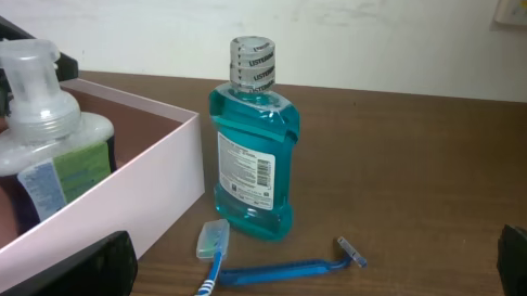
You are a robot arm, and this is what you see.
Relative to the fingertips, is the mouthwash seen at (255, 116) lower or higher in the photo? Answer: Higher.
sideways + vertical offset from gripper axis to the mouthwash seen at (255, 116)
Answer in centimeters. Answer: Left by 3.6 centimeters, then down by 3.1 centimeters.
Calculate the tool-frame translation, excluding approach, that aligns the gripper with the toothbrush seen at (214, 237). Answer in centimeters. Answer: Left by 7.8 centimeters, then down by 14.5 centimeters.
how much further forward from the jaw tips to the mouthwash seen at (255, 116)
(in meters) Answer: 0.160 meters.
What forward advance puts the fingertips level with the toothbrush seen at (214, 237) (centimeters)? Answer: 16.0 centimeters.
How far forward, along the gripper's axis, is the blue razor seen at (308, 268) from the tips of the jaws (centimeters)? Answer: 13.8 centimeters.
